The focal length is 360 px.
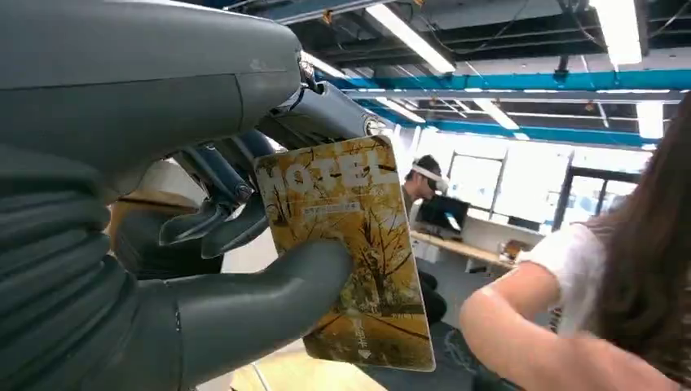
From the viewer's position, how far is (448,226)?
118.10 inches

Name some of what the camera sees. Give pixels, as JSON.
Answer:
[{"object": "yellow card", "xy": [351, 244]}]

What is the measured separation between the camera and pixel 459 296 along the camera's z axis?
2752 mm

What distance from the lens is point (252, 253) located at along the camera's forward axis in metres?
0.473
